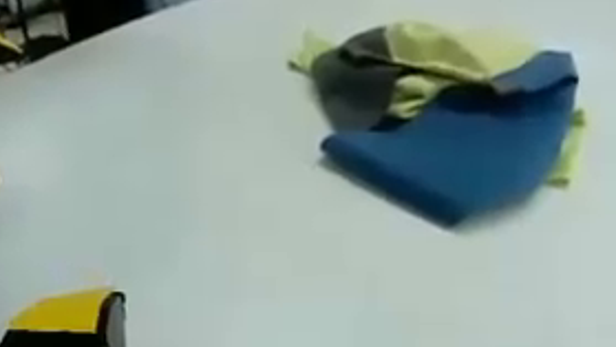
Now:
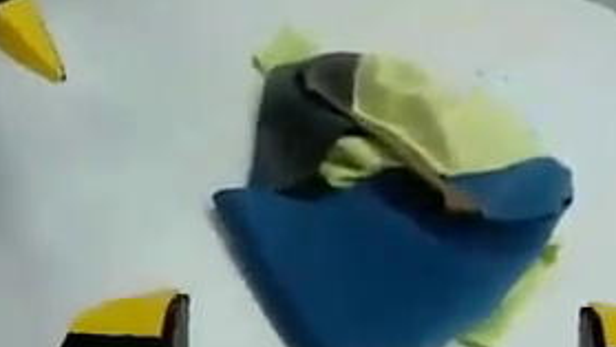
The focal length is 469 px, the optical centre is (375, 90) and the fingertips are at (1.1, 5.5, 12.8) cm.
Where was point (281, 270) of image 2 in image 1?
[403, 170]
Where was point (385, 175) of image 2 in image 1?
[442, 94]
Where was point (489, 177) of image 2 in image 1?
[517, 71]
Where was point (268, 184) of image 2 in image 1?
[359, 128]
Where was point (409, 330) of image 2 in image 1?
[511, 178]
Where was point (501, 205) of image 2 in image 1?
[535, 80]
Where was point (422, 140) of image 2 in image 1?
[458, 63]
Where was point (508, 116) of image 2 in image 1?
[510, 33]
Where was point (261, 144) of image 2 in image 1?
[333, 110]
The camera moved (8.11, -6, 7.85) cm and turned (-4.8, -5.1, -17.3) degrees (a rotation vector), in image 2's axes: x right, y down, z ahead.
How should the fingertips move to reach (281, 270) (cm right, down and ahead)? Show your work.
In image 1: (403, 170)
Lens distortion: large, but it mostly cancels out here
Corrected for the turn = (403, 170) rotated by (4.8, 5.1, 17.3) degrees = (425, 142)
Parallax in x = 425 − 281 = 144 px
Pixels from centre = 425 − 375 = 50 px
Depth = (focal length × move right − pixels from centre × move ahead) ÷ parallax = (469 × 8.11 − 50 × 7.85) ÷ 144 = (3803.59 − 392.5) ÷ 144 = 3411.09 ÷ 144 = 23.7 cm
Right of the camera ≈ -5.1 cm
Down from the camera ≈ 9.7 cm
From the fingertips = (right, down, depth) − fingertips = (-5.1, 9.7, 23.7) − (1.1, 5.5, 12.8) = (-6.2, 4.2, 10.9) cm
Between the fingers? no
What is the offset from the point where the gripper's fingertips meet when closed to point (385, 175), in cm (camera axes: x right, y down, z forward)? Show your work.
In image 1: (442, 94)
Lens distortion: small
Corrected for the turn = (442, 94) rotated by (4.8, 5.1, 17.3) degrees = (486, 81)
Parallax in x = 486 − 385 = 101 px
Pixels from centre = 486 − 375 = 111 px
Depth = (focal length × move right − pixels from centre × move ahead) ÷ parallax = (469 × 8.11 − 111 × 7.85) ÷ 101 = (3803.59 − 871.35) ÷ 101 = 2932.24 ÷ 101 = 29.0 cm
Right of the camera = (x − centre x) × depth ÷ focal length = (385 − 375) × 29.0 ÷ 469 = 0.6 cm
Down from the camera = (y − centre y) × depth ÷ focal length = (175 − 90) × 29.0 ÷ 469 = 5.3 cm
From the fingertips = (right, down, depth) − fingertips = (0.6, 5.3, 29.0) − (1.1, 5.5, 12.8) = (-0.5, -0.2, 16.2) cm
Between the fingers? no
